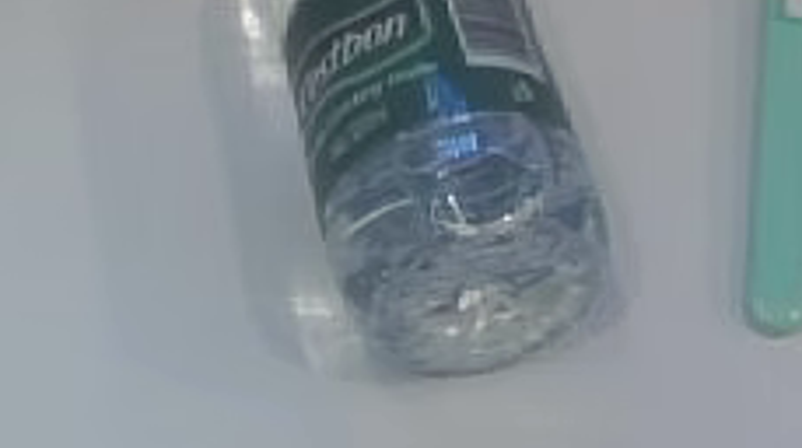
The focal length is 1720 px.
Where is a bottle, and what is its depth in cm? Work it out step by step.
Position in the image: (457, 201)
Edge pixels: (299, 103), (535, 24)
Size in pixels = √((535 - 299)² + (103 - 24)²) = 249 px
True size ≈ 5.6 cm
Depth = focal length × true size / size in pixels = 1720 × 5.6 / 249 = 38.7 cm
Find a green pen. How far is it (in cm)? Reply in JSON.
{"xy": [793, 54], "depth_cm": 44.1}
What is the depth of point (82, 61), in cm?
45.3
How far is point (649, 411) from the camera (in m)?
0.38
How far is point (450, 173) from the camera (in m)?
0.36
